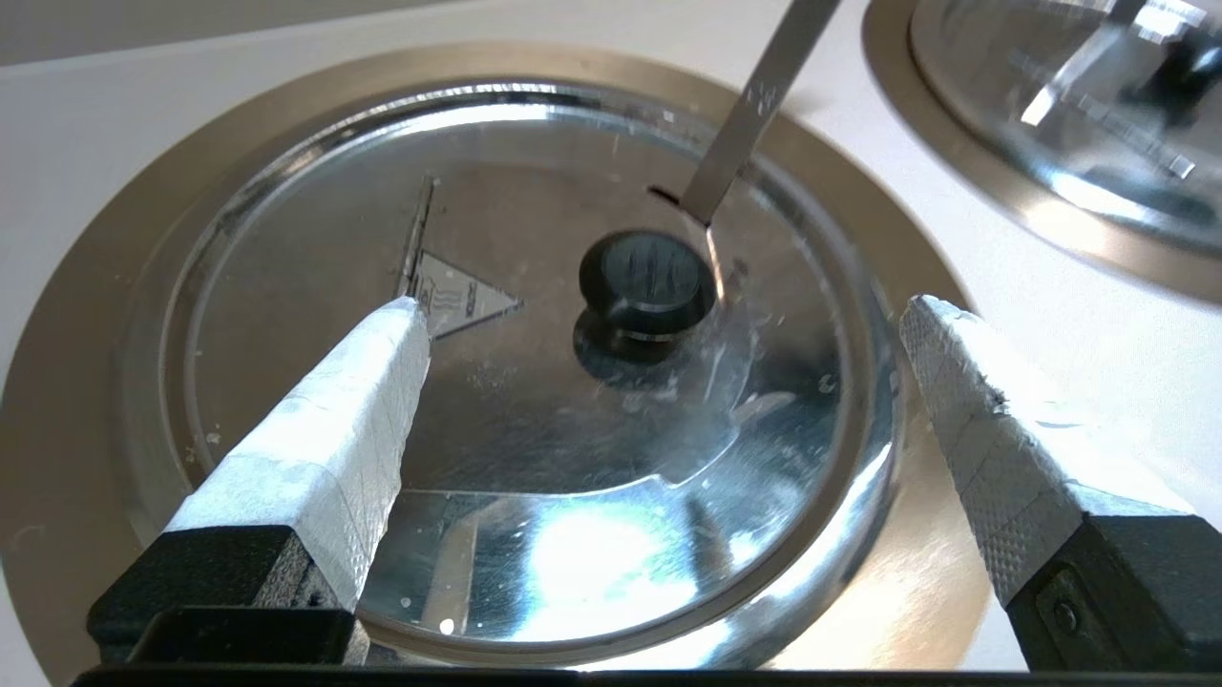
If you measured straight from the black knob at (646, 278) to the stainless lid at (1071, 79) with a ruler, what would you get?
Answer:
29.0 cm or so.
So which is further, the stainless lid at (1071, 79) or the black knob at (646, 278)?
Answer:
The stainless lid sits farther back.
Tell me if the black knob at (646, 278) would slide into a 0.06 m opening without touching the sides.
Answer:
Yep
